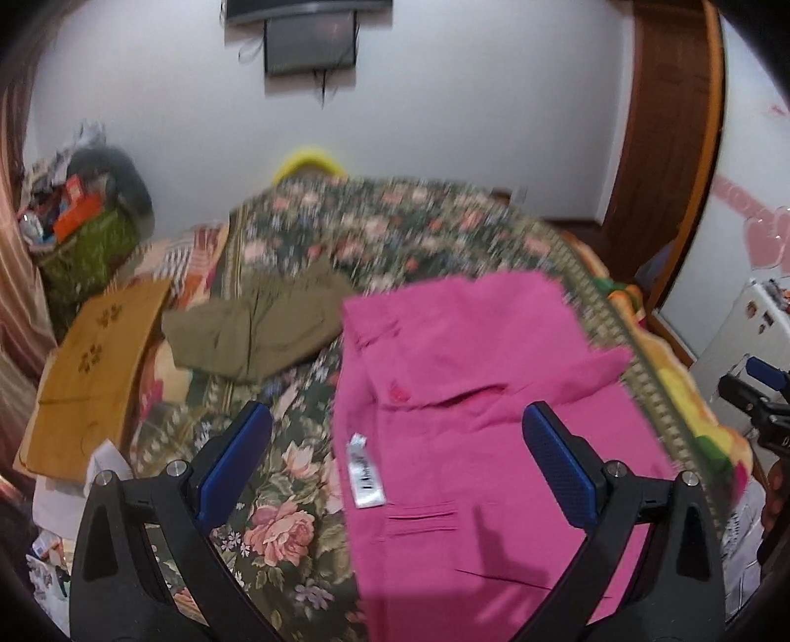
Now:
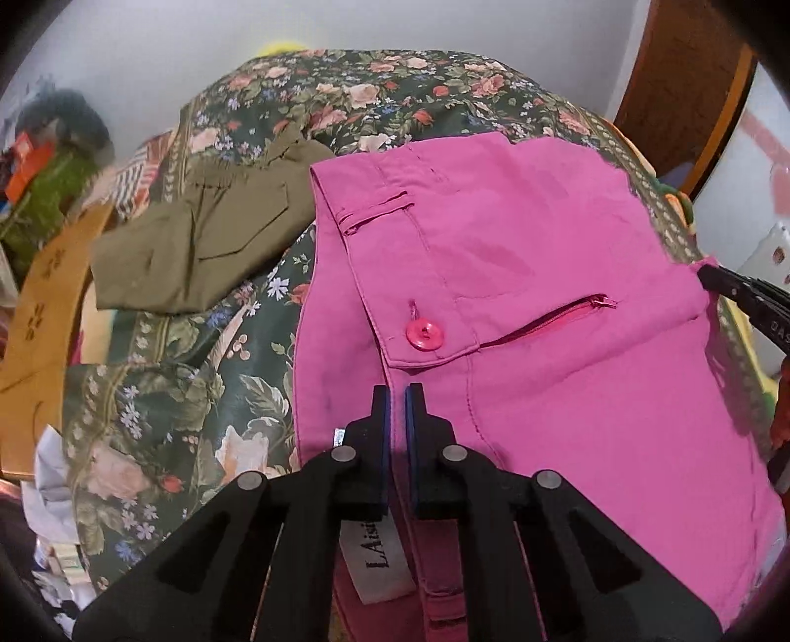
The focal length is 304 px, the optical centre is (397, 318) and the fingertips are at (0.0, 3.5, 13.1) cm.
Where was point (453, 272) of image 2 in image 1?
[418, 369]
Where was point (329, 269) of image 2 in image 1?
[351, 367]
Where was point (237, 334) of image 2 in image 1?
[297, 397]
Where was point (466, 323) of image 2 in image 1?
[423, 392]
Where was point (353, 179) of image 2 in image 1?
[367, 314]
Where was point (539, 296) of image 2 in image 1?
[464, 384]
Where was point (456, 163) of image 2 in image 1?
[430, 301]
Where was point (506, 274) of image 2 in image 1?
[448, 371]
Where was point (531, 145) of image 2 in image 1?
[484, 282]
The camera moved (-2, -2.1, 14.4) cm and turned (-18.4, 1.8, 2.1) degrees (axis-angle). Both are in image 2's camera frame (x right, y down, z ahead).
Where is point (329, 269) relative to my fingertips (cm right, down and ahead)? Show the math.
Same point in image 1: (351, 367)
Lens distortion: small
Corrected for the turn = (351, 367) rotated by (18.4, -1.8, -2.1) degrees = (341, 270)
Disparity in x = 341 - 329 = 12 px
Pixels from centre = 341 - 397 = -56 px
Depth = (focal length * move right - pixels from centre * move ahead) / disparity = (304 * (-2) - (-56) * 14.4) / 12 = (-608 - (-806.4)) / 12 = 198.4 / 12 = 16.5 cm
Right of the camera = (x - centre x) * depth / focal length = (329 - 397) * 16.5 / 304 = -3.7 cm
Down from the camera = (y - centre y) * depth / focal length = (269 - 318) * 16.5 / 304 = -2.7 cm
Offset = (right, down, depth) - fingertips = (-3.7, -2.7, 16.5) - (0.0, 3.5, 13.1) = (-3.7, -6.2, 3.4) cm
Between the fingers? no
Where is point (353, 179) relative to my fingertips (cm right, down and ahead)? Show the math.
Same point in image 1: (367, 314)
Lens distortion: too large to triangulate
Estimated depth ≈ 19.1 cm
Right of the camera ≈ -3.0 cm
Down from the camera ≈ -9.5 cm
Offset = (right, down, depth) - fingertips = (-3.0, -9.5, 19.1) - (0.0, 3.5, 13.1) = (-3.0, -13.0, 6.0) cm
Between the fingers? no
